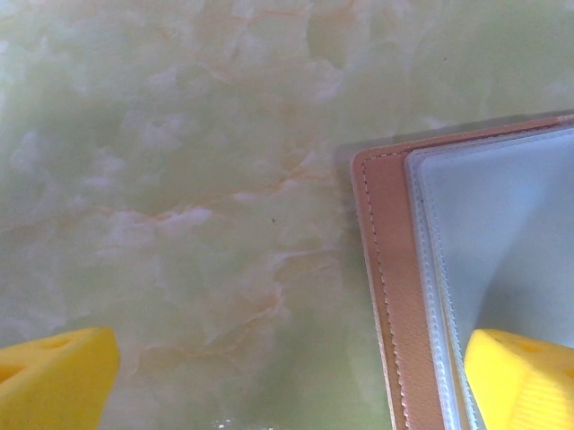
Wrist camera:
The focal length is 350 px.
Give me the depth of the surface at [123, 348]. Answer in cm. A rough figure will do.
11

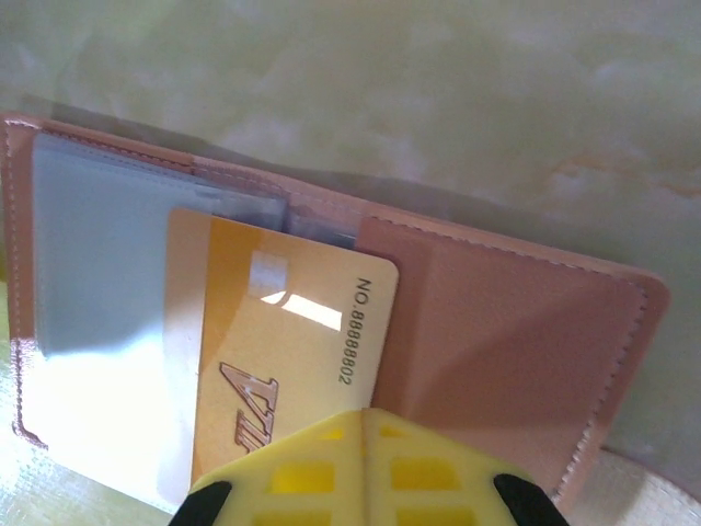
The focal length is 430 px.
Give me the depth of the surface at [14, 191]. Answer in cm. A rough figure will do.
12

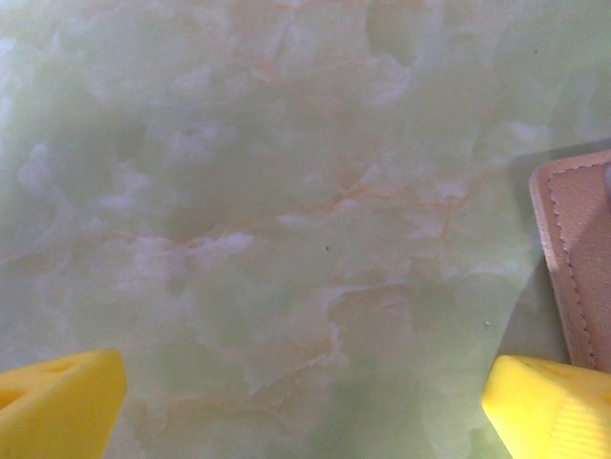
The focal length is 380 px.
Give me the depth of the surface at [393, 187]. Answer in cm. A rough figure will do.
10

